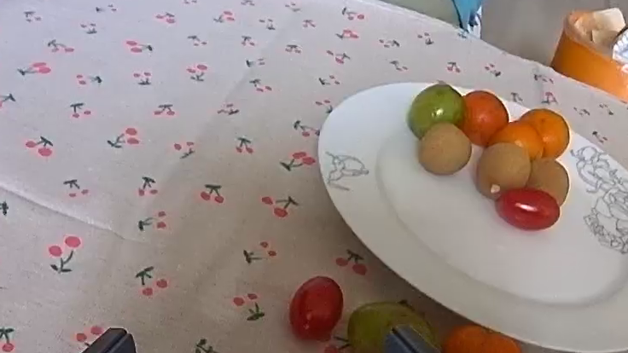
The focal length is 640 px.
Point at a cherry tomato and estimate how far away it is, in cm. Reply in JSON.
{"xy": [315, 307], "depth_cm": 23.3}
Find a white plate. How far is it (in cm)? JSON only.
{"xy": [600, 280], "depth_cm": 28.0}
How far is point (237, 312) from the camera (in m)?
0.242
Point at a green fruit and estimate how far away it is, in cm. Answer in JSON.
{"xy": [439, 103], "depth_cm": 33.1}
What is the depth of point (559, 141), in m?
0.342
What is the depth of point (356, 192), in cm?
28.5
